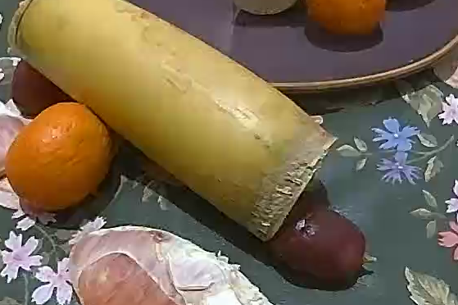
- Give me the depth of the small orange near (57, 161).
- 0.137m.
- For a two-finger grasp, how wide is the small orange near (57, 161)?
- 0.033m.
- What distance is the thick yellow cut stalk near (194, 109) from the camera at?
- 0.126m.
